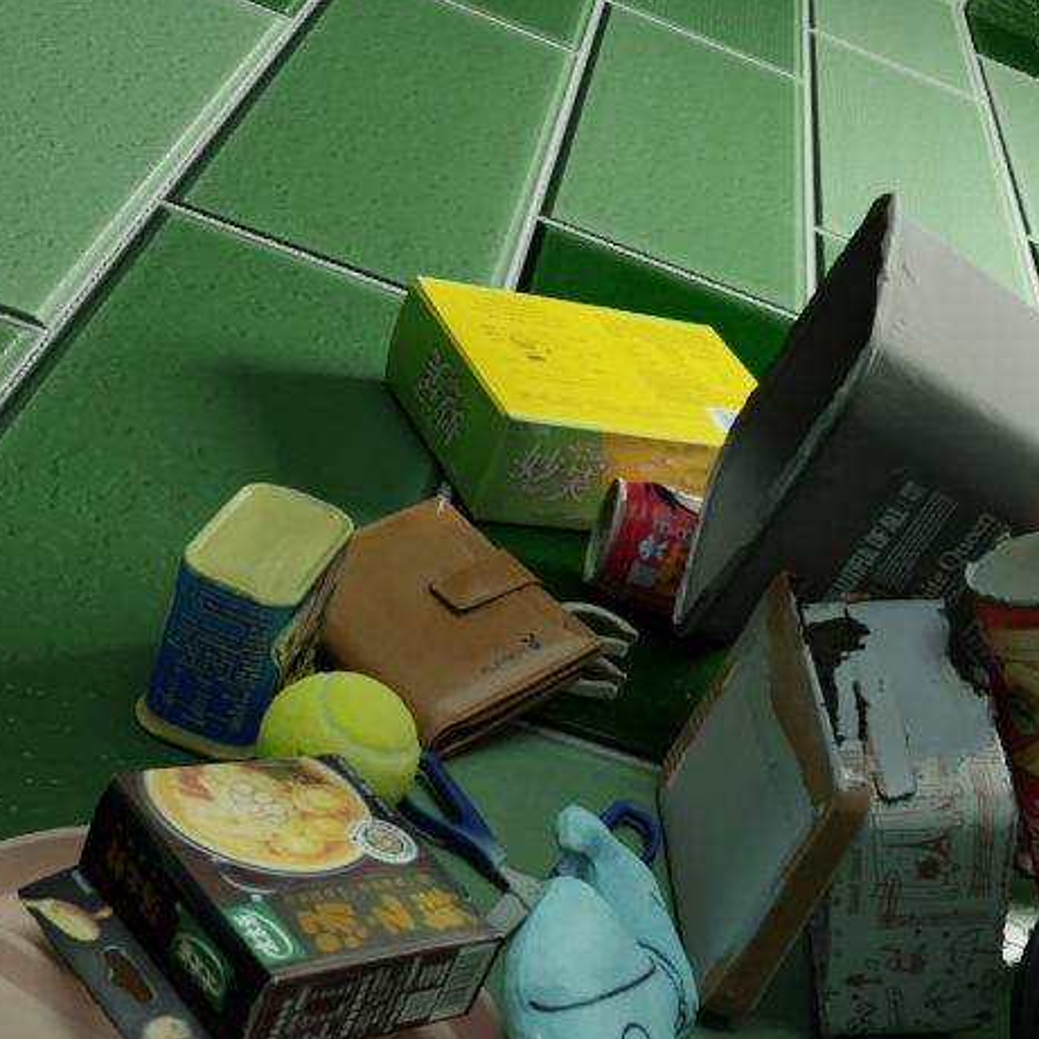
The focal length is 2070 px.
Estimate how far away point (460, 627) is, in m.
0.960
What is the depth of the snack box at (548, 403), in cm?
121.0
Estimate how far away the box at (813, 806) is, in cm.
90.4
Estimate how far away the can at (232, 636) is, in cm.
89.2
